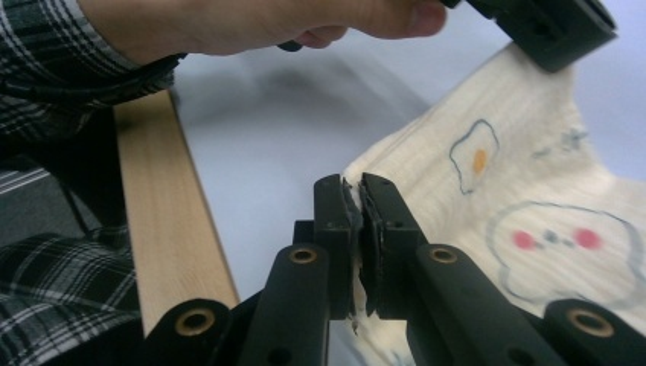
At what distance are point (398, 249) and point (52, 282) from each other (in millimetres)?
274

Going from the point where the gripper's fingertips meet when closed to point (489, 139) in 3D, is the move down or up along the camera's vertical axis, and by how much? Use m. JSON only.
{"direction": "up", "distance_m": 0.025}

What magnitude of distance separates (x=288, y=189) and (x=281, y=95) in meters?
0.080

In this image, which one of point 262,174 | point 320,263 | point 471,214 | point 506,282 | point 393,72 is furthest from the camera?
point 393,72

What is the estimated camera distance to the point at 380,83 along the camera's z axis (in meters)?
0.226

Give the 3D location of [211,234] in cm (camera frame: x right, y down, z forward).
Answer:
(-6.4, 3.0, 19.0)

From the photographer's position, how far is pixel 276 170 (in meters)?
0.192

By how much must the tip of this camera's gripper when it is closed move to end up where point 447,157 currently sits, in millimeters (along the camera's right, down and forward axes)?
(43, -17, 24)

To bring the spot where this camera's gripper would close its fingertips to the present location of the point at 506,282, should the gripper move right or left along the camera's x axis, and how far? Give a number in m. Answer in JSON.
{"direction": "right", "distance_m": 0.062}

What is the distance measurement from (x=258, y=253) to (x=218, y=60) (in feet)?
0.556

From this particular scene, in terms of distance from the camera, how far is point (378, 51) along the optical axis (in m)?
0.247

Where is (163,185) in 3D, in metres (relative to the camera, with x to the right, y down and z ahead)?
(-0.103, 0.002, 0.214)

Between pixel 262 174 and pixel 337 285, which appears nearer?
pixel 337 285

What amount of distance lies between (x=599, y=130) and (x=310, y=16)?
17.2cm

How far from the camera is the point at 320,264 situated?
68mm

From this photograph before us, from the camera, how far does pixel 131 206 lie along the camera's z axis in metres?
0.209

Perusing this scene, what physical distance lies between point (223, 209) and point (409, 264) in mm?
129

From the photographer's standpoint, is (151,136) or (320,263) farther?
(151,136)

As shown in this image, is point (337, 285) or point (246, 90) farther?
point (246, 90)

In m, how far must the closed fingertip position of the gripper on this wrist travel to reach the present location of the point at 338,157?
0.083

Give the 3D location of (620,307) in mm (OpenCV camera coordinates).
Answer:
(100, 42, 111)

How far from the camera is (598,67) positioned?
0.213 metres

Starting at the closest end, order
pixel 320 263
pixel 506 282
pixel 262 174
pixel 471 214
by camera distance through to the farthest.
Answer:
pixel 320 263 < pixel 506 282 < pixel 471 214 < pixel 262 174

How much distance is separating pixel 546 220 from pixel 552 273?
0.030 m

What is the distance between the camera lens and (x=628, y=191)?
15.4cm

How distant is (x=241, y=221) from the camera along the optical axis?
6.92 inches

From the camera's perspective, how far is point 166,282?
0.581 ft
